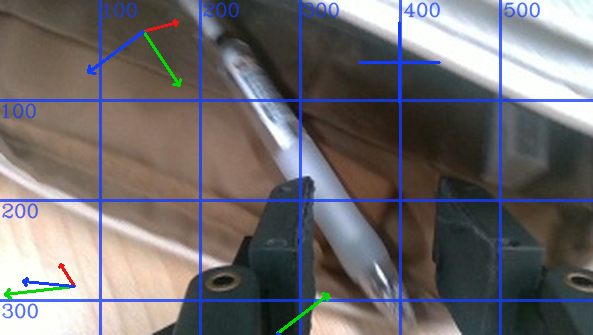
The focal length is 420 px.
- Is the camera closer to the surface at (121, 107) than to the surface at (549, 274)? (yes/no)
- No
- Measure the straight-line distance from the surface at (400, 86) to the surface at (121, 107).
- Around 87 mm
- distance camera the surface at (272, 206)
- Around 85 mm
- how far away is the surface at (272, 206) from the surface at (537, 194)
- Around 84 mm
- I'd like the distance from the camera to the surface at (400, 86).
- Around 135 mm
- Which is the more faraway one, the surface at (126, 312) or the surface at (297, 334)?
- The surface at (126, 312)
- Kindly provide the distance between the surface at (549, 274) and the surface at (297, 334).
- Around 44 mm
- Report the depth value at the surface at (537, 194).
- Around 119 mm
